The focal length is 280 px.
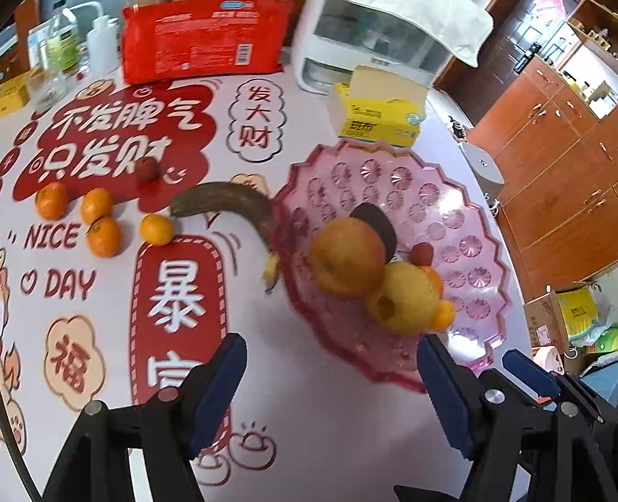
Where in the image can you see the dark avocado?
[376, 225]

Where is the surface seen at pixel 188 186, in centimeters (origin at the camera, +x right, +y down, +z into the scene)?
(-14.0, -7.6, 30.1)

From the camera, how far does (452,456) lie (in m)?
0.226

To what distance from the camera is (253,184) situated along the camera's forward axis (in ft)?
1.065

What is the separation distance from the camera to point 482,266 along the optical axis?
29.6cm

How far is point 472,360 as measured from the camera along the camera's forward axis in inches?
8.53

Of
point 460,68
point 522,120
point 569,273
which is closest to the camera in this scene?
point 569,273

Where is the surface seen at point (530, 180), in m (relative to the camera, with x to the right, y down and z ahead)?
(1.391, -0.478, 1.353)

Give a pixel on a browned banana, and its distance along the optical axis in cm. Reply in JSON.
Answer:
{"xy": [234, 207], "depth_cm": 28.2}

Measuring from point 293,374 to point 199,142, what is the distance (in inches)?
11.93

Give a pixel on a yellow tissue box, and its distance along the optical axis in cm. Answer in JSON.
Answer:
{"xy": [381, 115], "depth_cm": 37.8}

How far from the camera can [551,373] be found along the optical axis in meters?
0.144

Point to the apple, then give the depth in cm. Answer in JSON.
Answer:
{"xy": [346, 257], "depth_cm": 20.7}

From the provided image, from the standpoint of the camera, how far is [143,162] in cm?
27.2

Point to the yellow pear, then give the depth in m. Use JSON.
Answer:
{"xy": [404, 299], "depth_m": 0.224}

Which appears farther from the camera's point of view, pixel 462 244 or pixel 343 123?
pixel 343 123

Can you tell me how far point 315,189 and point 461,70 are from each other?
127.91 inches

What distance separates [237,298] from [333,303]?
9.2 cm

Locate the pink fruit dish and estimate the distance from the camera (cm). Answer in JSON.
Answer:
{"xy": [479, 215], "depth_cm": 31.3}

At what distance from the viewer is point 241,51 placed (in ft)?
1.269

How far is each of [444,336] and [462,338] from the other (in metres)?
0.019

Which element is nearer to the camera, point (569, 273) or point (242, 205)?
point (242, 205)

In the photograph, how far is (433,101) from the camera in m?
2.276
